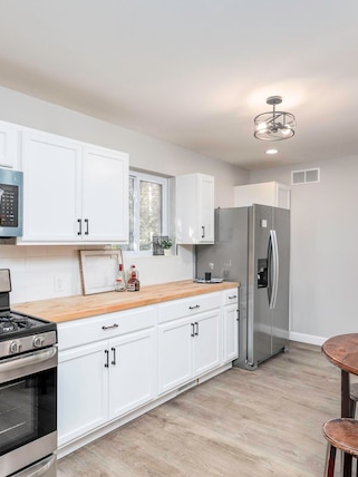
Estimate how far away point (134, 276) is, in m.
3.225
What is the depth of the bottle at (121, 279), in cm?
323.0
